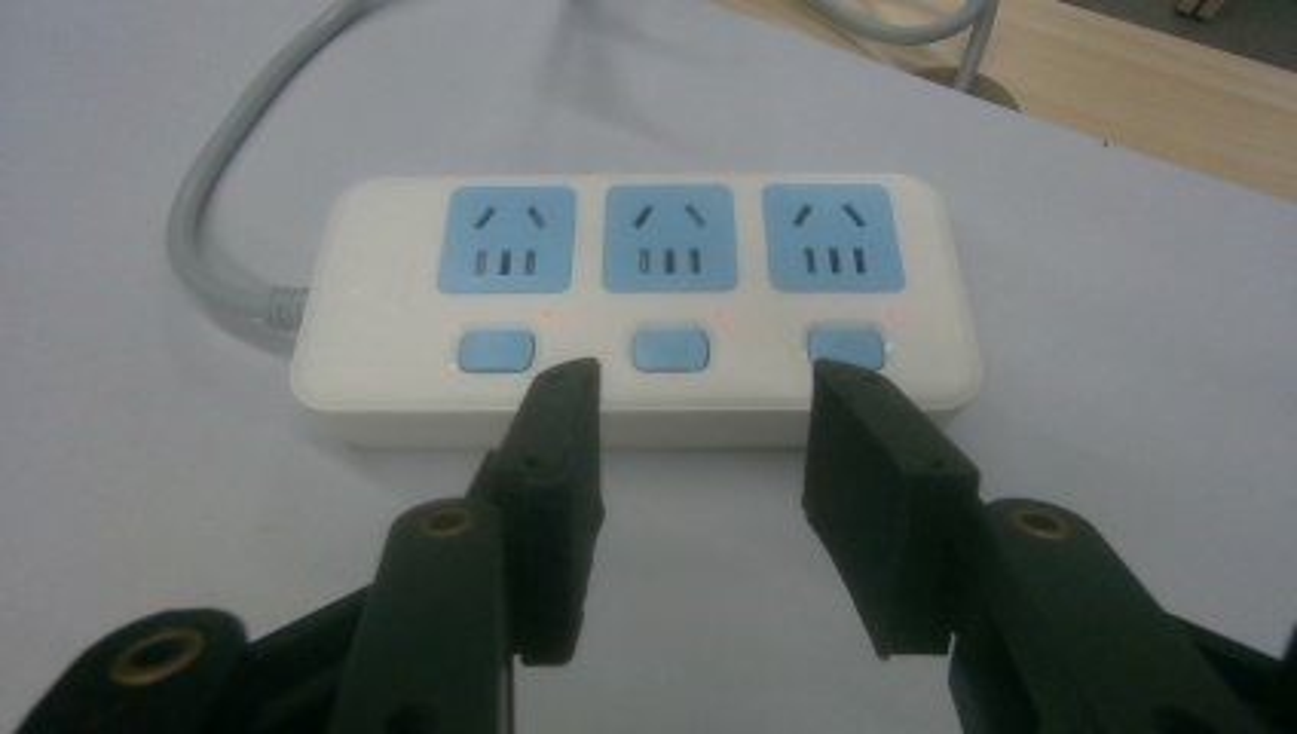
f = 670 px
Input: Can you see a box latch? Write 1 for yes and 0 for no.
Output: 0
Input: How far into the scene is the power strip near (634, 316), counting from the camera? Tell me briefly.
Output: About 0.163 meters.
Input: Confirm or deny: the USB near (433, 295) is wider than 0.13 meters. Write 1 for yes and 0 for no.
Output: I don't see the USB anywhere in the frame.
